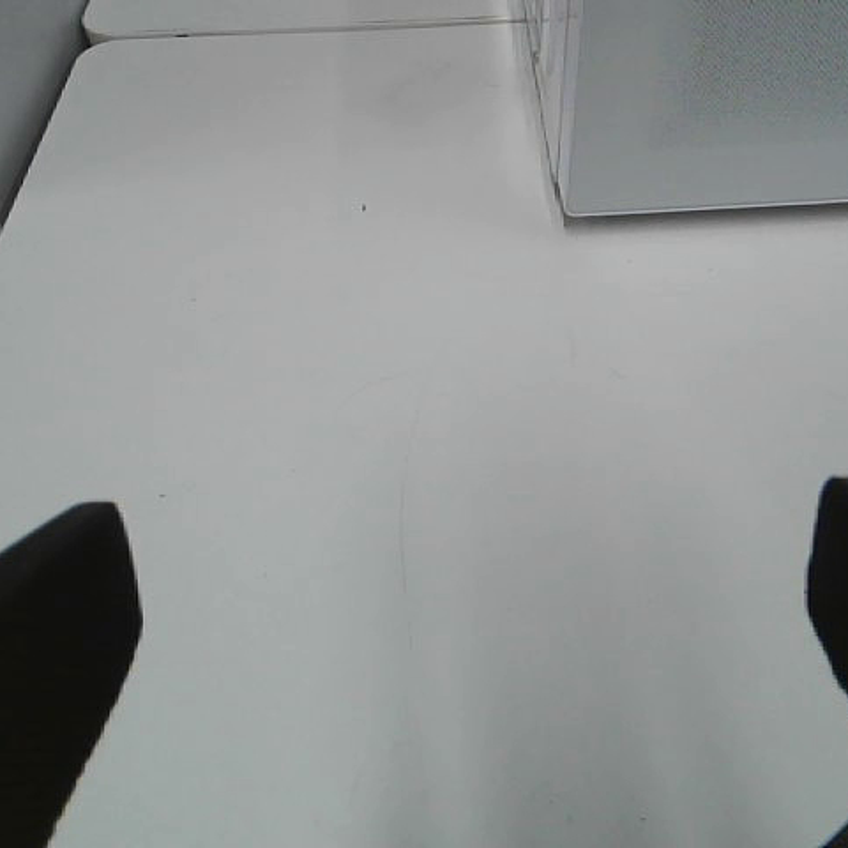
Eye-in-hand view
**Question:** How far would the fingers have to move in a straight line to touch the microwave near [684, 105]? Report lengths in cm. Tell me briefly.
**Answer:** Distance is 40.7 cm.

